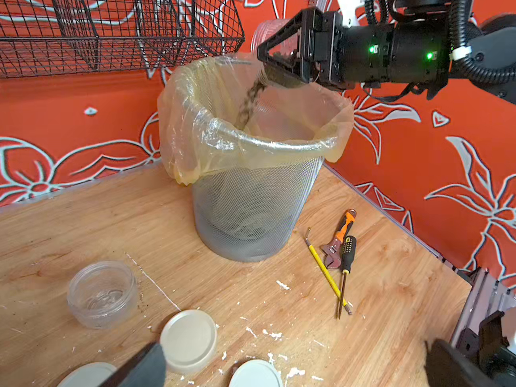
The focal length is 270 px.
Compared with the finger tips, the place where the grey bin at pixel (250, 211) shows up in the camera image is higher.
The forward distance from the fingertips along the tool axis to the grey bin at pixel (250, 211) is 337 millimetres.
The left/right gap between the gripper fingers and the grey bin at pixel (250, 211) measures 74 millimetres to the left.
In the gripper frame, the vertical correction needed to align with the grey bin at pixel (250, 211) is 129 millimetres down.
